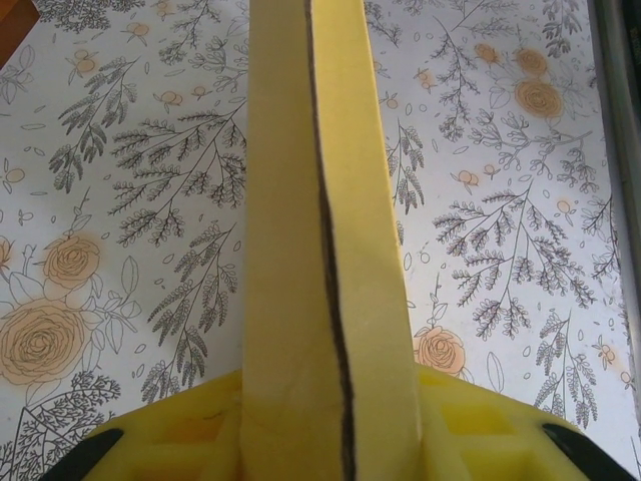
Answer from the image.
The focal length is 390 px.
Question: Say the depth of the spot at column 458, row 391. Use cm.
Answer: 7.5

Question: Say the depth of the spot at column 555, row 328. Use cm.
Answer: 22.2

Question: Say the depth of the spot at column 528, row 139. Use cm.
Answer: 28.1

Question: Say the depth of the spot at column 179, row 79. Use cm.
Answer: 26.2

